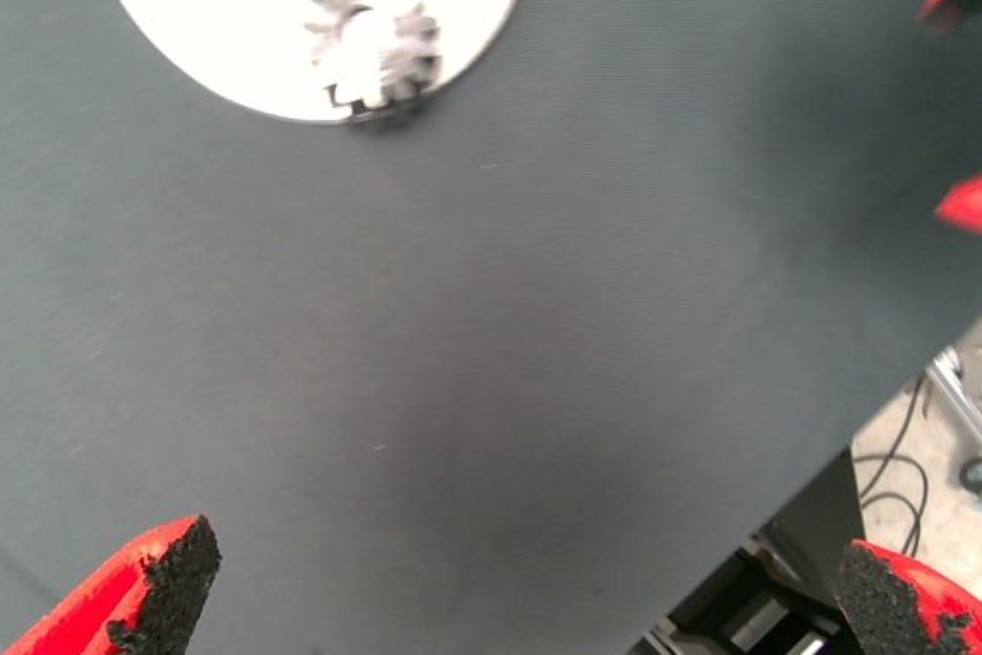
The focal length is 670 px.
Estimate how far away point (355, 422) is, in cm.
23.0
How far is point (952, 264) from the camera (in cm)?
25.5
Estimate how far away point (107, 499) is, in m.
0.22
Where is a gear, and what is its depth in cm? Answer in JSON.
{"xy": [374, 57], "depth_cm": 18.9}
